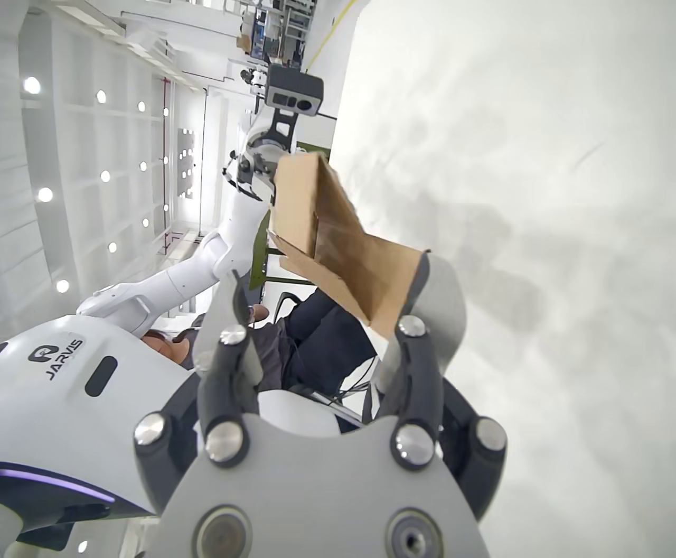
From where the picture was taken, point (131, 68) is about 4929 mm away.
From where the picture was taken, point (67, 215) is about 4056 mm away.
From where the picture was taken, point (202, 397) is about 69 mm away.
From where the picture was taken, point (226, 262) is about 591 mm away.
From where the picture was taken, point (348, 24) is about 2382 mm away.
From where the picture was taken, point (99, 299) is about 515 mm away.
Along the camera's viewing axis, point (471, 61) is 243 mm out.
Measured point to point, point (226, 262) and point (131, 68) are 7262 mm apart.
